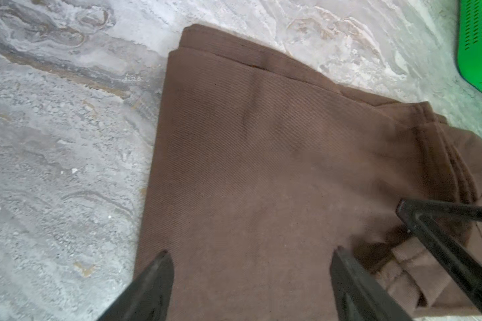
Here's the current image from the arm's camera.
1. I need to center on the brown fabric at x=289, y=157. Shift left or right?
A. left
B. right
B
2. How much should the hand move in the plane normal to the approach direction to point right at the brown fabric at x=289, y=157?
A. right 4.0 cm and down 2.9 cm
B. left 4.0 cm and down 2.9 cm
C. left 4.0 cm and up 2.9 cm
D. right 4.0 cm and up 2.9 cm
A
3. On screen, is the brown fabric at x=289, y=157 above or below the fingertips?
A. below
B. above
B
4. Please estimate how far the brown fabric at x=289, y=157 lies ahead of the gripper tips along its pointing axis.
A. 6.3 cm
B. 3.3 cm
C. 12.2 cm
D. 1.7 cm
C
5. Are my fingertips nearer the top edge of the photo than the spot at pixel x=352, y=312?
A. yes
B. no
A
